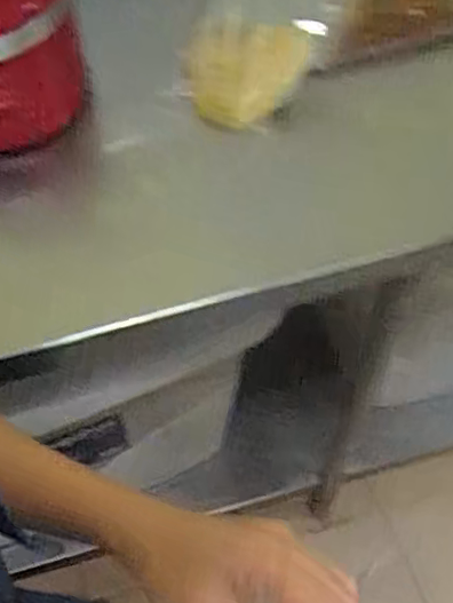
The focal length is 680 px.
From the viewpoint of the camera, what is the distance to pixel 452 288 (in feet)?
3.009

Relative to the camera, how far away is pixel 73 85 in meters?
0.614

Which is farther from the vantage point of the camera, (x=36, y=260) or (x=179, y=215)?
(x=36, y=260)

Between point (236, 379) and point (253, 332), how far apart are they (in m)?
0.333

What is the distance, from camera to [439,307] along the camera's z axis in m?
0.961

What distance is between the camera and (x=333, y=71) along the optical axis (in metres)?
0.718

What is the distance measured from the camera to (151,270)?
2.630 ft

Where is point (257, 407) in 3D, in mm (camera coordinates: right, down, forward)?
(50, 168, 1065)

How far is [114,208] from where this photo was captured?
2.479 feet

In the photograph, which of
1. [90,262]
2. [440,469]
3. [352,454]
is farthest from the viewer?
[440,469]

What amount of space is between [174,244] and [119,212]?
0.068 metres

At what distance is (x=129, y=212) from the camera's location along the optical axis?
753mm

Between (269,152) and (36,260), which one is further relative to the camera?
(36,260)

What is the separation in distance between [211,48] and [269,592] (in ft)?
1.891

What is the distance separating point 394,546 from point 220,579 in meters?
1.174

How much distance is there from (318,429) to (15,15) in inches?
27.38

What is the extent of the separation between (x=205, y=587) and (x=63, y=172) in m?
0.458

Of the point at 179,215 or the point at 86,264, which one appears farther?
the point at 86,264

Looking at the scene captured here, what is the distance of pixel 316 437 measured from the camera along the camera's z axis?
3.445 ft

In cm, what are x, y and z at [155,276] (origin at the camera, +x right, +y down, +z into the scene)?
(-8.4, -2.8, 80.5)

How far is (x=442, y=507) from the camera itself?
1320 mm

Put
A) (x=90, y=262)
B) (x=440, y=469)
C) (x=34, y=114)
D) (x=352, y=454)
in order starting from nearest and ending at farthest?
(x=34, y=114) < (x=90, y=262) < (x=352, y=454) < (x=440, y=469)

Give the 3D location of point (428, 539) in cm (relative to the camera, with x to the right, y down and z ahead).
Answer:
(39.7, 46.6, 130.4)
